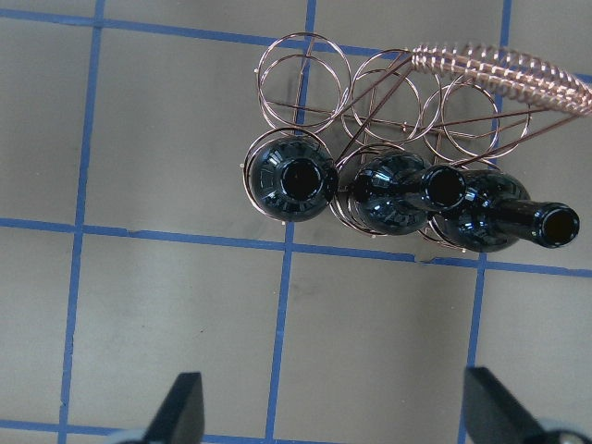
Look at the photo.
**How far back from the lens is the spot at pixel (319, 257)? Roughly is fine. Say it as you would aloud.**
Five hundred thirteen millimetres

**Camera distance of the bottles at pixel (291, 180)? Roughly is fine. Say it as you would aloud.**
Two hundred fifty-three millimetres

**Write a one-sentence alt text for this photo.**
Three dark bottles stand in a copper-coloured wire rack on a grey tiled surface with blue grout lines, seen from above.

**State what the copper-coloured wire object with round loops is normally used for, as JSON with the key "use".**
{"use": "holding and carrying bottles"}

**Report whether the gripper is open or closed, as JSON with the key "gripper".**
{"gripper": "open"}

